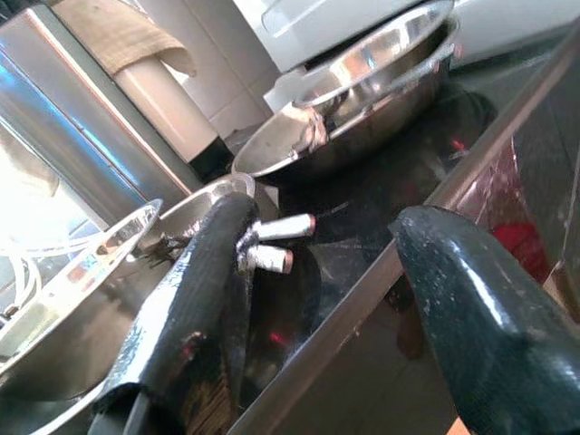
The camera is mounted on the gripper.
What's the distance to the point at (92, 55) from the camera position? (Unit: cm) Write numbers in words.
thirty-five centimetres

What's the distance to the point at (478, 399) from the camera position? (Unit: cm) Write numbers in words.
six centimetres

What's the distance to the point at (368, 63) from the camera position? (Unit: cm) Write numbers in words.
thirty-one centimetres

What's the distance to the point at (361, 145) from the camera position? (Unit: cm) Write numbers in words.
twenty-three centimetres

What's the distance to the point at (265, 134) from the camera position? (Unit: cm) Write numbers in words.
thirty-five centimetres

